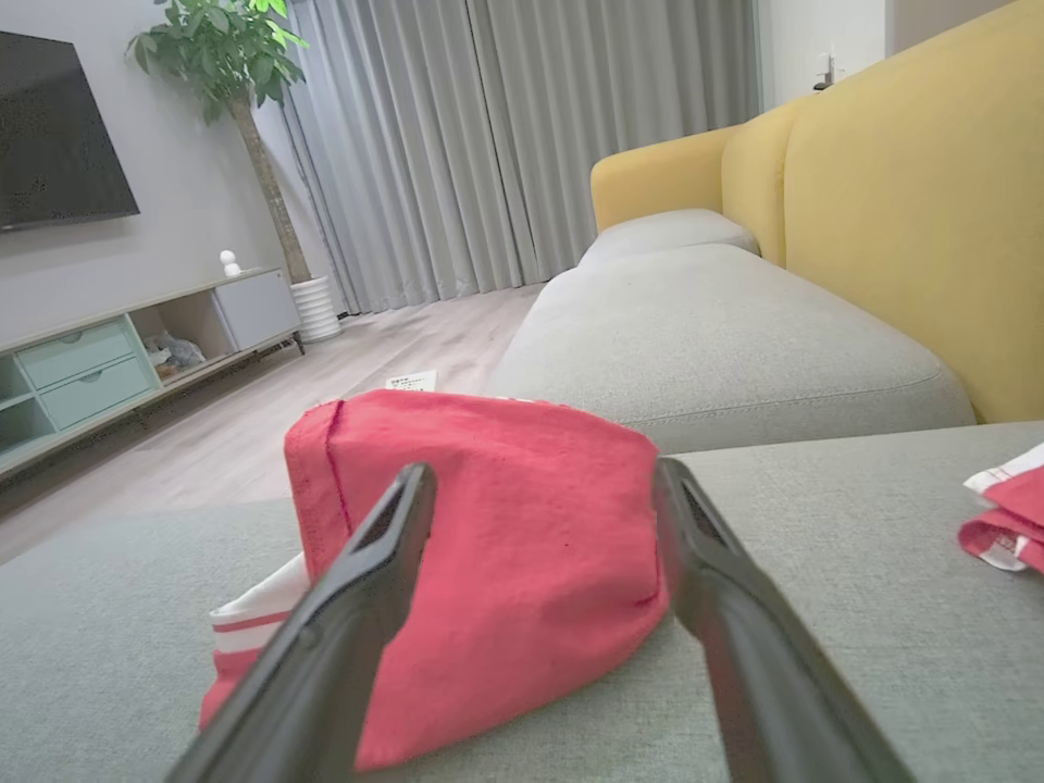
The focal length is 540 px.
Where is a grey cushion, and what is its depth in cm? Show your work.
Position in the image: (682, 340)
Opposite edges: (496, 367), (894, 329)
Size in pixels = √((894 - 496)² + (367 - 329)²) = 400 px
True size ≈ 51.5 cm
Depth = focal length × true size / size in pixels = 540 × 51.5 / 400 = 69.5 cm
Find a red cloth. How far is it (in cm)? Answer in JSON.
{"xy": [537, 610], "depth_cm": 19.8}
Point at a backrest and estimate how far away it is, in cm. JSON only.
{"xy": [1006, 194], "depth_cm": 48.2}
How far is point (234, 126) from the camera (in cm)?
307.9
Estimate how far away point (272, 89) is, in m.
2.814
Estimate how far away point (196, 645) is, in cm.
29.6
